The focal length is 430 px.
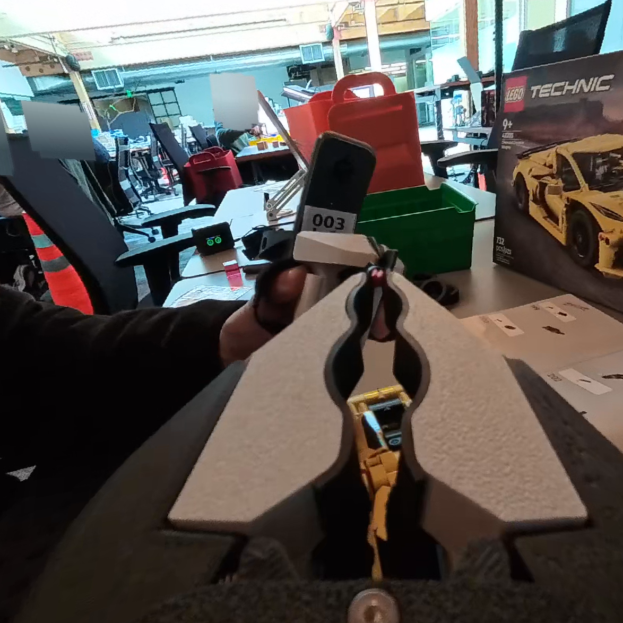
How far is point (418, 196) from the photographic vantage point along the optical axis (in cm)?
78.6

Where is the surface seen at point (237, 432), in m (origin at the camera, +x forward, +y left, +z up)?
(0.081, 0.012, -0.022)

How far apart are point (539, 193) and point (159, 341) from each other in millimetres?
472

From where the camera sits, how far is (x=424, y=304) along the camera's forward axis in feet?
0.369

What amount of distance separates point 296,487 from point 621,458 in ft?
0.180

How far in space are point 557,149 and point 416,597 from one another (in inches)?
21.94

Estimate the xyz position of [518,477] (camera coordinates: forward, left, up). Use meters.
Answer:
(0.064, -0.034, -0.027)

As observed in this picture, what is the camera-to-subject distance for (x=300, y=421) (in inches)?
3.21

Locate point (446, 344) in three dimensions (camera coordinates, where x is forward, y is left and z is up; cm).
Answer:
(9.6, -3.2, -0.8)

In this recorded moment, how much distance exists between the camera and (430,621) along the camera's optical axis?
0.047 metres

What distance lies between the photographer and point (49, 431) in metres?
0.393

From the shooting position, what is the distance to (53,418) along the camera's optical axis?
0.391 metres

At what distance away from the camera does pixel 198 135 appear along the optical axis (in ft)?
13.902

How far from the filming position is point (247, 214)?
1365 millimetres

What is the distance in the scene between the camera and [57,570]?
0.064m
